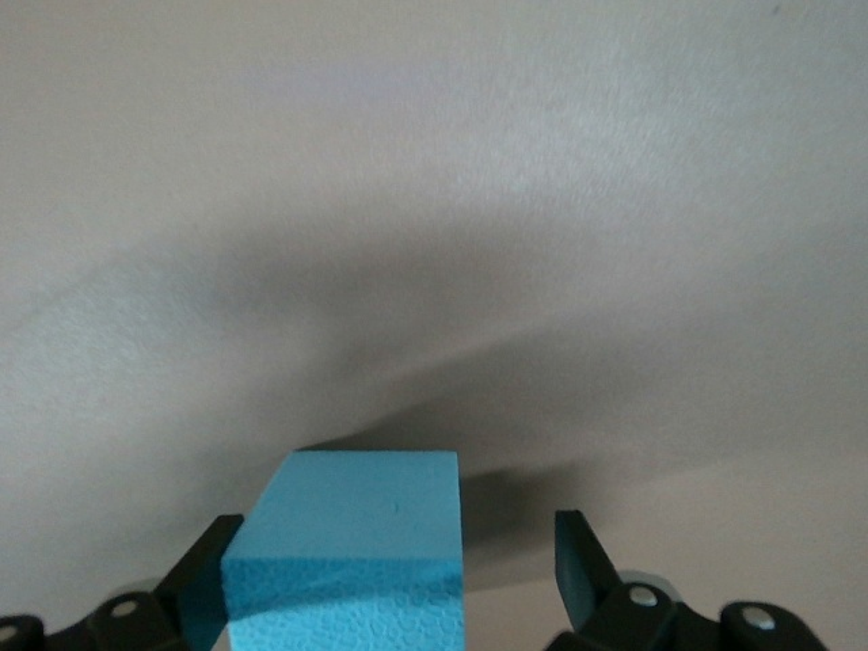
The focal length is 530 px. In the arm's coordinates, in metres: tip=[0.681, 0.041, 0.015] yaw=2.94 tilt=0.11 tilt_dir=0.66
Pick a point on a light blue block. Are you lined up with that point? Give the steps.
Light blue block: pixel (356, 543)
Where the gripper would land: (402, 518)
Gap right in the picture ≈ -0.007 m
Gap up in the picture ≈ 0.014 m (measured in the arm's xy plane; from this camera angle, the point appears below the landing spot)
Picture right, in the arm's axes = (cos(yaw), sin(yaw)) = (cos(2.94), sin(2.94)) = (-0.980, 0.200)
Picture up, in the arm's axes = (-sin(yaw), cos(yaw)) = (-0.200, -0.980)
Move = gap right × picture right + gap up × picture up = -0.007 × (-0.980, 0.200) + 0.014 × (-0.200, -0.980) = (0.004, -0.015) m
Target = tip + move = (0.681, 0.041) + (0.004, -0.015) = (0.685, 0.026) m
Length of the move = √(0.004² + (-0.015)²) = 0.016 m
Lined up (within 0.02 m)? 0.016 < 0.02, so yes
